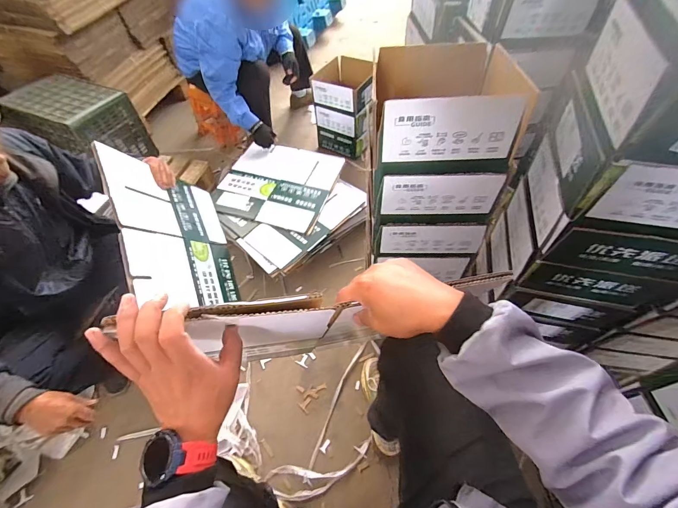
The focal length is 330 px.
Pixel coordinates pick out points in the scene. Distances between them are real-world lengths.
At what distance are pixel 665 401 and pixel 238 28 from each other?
1758 millimetres

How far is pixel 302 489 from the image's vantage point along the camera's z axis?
38.18 inches

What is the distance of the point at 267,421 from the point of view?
1061 millimetres

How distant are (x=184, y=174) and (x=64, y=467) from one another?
1155mm

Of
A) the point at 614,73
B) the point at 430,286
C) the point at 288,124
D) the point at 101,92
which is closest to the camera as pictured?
the point at 430,286

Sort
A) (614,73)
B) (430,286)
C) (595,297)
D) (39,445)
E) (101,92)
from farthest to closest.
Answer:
(101,92) > (39,445) > (595,297) > (614,73) > (430,286)

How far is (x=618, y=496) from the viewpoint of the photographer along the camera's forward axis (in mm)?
253

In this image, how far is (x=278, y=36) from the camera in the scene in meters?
1.649

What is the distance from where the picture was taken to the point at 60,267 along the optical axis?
3.189 feet

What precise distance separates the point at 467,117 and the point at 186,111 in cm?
231.2

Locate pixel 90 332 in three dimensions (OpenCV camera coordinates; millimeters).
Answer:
(-258, 82, 340)

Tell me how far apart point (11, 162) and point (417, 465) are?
1180 mm

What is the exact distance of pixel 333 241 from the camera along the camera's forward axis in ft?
4.665

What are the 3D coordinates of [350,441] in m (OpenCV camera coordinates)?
(0.036, 0.613, 1.065)

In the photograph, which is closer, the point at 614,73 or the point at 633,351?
the point at 614,73

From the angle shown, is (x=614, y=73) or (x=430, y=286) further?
(x=614, y=73)

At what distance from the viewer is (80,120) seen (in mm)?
1353

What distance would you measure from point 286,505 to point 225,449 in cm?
24.5

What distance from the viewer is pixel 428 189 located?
641mm

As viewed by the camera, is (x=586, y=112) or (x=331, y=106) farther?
(x=331, y=106)

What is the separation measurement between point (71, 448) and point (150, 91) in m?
1.967

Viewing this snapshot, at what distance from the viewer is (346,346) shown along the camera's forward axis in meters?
1.208

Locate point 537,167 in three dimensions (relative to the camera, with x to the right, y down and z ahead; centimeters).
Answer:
(44.8, -19.7, 73.8)
